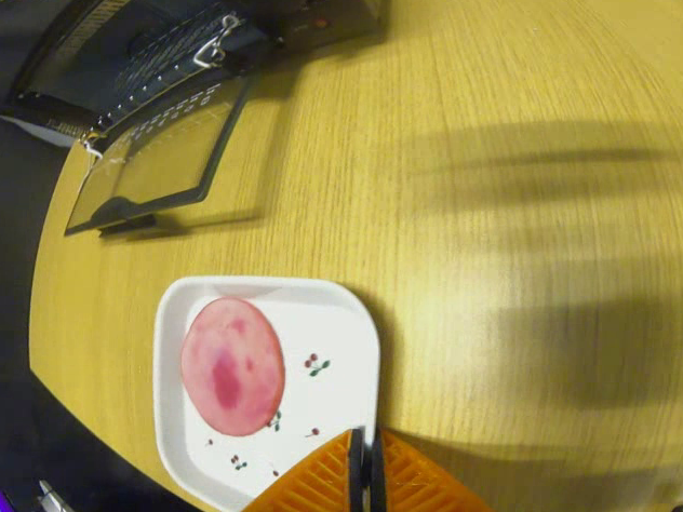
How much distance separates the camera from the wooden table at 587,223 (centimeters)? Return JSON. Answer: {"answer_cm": 13.4}
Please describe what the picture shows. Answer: An orange gripper is at the edge of a white dish holding a pink, oval item, with a dark appliance whose glass door is open nearby.
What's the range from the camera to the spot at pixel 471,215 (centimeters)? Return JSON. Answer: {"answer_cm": 16.3}
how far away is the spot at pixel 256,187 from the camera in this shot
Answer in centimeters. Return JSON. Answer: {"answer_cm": 23.3}
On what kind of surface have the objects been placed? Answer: The objects rest on a light, yellowish tabletop with a wood-grain finish.
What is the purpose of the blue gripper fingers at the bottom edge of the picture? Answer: The gripper fingers are orange, not blue.
